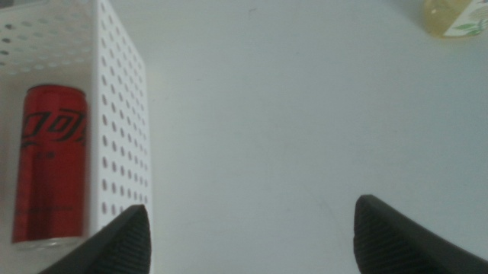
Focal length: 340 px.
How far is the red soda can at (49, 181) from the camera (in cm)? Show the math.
Physical size ~ 13.9 cm
Endpoints: (47, 238), (55, 85)
Size in pixels = sqrt((55 - 47)**2 + (238 - 85)**2) = 153 px
Distance from the camera = focal length * physical size / size in pixels = 340 * 13.9 / 153 = 30.9 cm
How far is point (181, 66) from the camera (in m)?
0.389
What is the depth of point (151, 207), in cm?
34.0
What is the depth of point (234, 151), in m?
0.355
